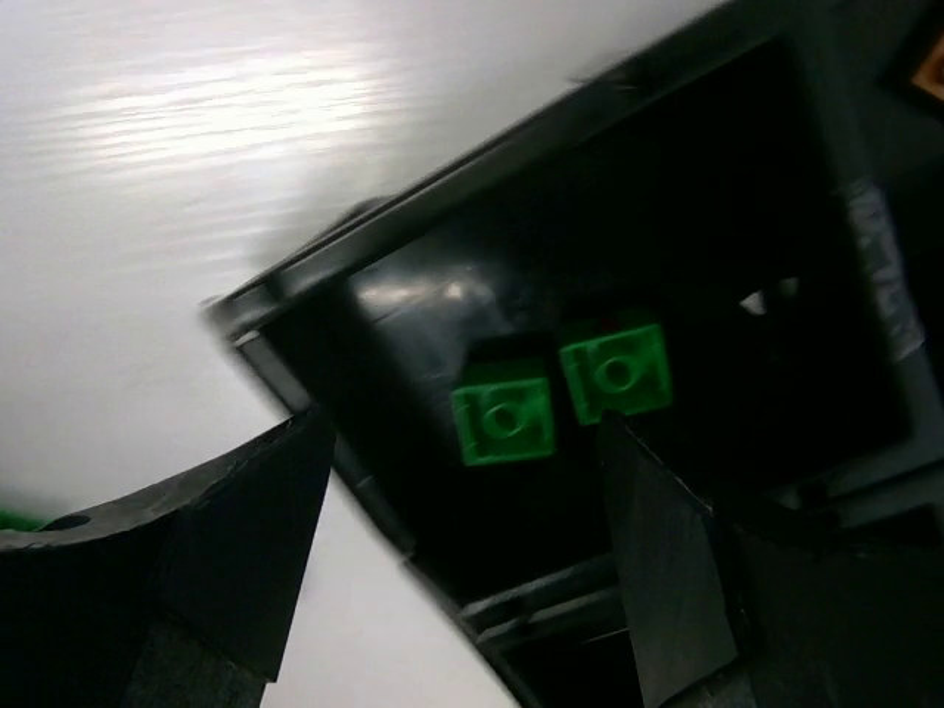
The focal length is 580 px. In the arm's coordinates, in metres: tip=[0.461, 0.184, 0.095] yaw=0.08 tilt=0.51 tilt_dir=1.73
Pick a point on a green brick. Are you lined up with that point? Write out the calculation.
Green brick: pixel (503, 412)
Spot straight below the gripper: (481, 330)
Error right in the picture: about 0.009 m
Error up in the picture: about -0.023 m
Picture right, in the arm's axes = (cos(yaw), sin(yaw)) = (cos(0.08), sin(0.08)) = (0.997, 0.080)
Picture up, in the arm's axes = (-sin(yaw), cos(yaw)) = (-0.080, 0.997)
Move = error right * picture right + error up * picture up = 0.009 * (0.997, 0.080) + (-0.023) * (-0.080, 0.997) = (0.011, -0.022) m
New position = tip + move = (0.461, 0.184) + (0.011, -0.022) = (0.472, 0.162) m
Length of the move = sqrt(0.011^2 + (-0.022)^2) = 0.025 m
Lined up (within 0.02 m)? 0.025 >= 0.02, so no
